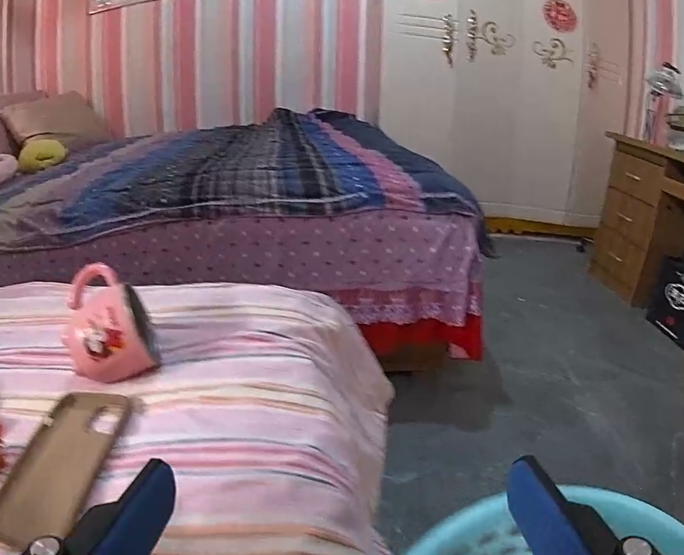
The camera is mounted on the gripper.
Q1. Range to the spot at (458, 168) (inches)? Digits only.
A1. 87.0

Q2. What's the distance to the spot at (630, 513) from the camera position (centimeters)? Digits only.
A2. 20.0

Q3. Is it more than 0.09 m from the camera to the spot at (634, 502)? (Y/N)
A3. Y

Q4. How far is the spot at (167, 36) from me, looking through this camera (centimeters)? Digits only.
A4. 229.9

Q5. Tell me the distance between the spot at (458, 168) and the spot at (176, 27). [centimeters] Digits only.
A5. 198.8

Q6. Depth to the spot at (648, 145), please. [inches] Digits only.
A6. 55.1

